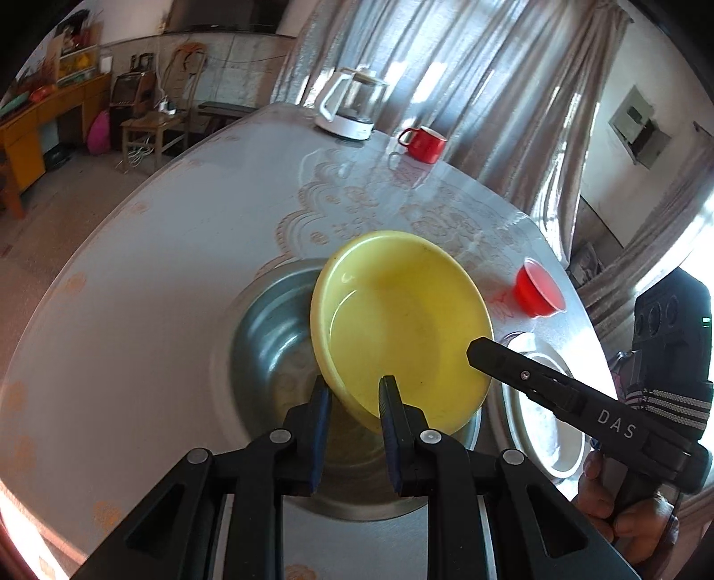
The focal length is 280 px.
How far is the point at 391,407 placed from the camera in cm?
9.4

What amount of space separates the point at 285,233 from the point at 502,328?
30.2cm

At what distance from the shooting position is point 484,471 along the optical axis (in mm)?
64

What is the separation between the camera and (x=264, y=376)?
0.163 metres

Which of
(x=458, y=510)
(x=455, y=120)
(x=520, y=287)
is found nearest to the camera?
(x=458, y=510)

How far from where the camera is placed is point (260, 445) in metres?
0.071

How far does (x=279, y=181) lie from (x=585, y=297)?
2.690m

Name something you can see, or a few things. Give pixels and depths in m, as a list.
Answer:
- steel basin (272, 339): 0.173 m
- yellow bowl (401, 321): 0.179 m
- small cup-bowl (537, 292): 0.349 m
- kettle (352, 109): 0.494 m

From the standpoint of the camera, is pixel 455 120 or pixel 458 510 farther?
pixel 455 120

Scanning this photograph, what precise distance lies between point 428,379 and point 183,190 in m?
0.334

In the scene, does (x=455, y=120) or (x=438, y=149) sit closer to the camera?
(x=438, y=149)

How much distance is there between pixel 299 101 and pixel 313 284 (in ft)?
6.105

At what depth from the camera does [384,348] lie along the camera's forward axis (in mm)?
169

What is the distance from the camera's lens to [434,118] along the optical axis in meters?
1.422

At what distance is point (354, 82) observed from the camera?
443 millimetres

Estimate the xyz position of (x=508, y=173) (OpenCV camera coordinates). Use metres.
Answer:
(1.022, -0.920, 1.450)

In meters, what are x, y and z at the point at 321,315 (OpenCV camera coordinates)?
(-0.015, 0.002, 0.122)

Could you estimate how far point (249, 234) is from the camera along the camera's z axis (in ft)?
0.857
